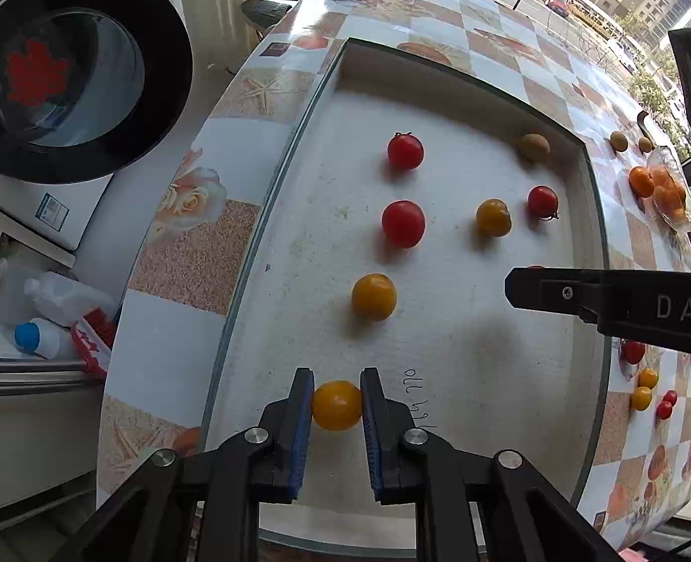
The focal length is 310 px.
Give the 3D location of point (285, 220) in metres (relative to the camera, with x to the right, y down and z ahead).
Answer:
(-0.032, -0.032, 0.160)

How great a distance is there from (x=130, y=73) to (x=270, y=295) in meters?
0.54

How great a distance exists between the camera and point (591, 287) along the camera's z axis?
80 mm

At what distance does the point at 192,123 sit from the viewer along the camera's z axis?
80.4 cm

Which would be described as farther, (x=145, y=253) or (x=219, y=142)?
(x=219, y=142)

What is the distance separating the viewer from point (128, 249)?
66.2 centimetres

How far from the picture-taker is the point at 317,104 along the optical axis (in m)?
0.15

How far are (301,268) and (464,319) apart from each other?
90 mm

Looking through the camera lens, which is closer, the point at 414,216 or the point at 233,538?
the point at 233,538

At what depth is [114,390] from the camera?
0.13 m

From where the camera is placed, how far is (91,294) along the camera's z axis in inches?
20.87

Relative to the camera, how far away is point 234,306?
116 mm

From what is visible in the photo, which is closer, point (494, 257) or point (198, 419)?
point (198, 419)

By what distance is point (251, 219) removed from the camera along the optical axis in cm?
16.1

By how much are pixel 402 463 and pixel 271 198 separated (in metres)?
0.11

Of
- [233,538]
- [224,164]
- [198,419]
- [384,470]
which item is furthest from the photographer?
[224,164]

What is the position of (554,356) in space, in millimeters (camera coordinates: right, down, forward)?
(135, 47, 160)

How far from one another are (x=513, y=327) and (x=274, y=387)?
0.14 m

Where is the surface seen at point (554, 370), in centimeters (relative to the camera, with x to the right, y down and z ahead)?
(13.5, 5.5, 15.8)

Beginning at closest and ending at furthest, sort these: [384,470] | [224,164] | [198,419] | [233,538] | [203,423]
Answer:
1. [233,538]
2. [384,470]
3. [203,423]
4. [198,419]
5. [224,164]

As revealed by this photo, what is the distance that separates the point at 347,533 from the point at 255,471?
0.09 metres

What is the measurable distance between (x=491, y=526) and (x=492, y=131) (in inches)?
9.70

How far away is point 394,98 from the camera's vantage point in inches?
7.73
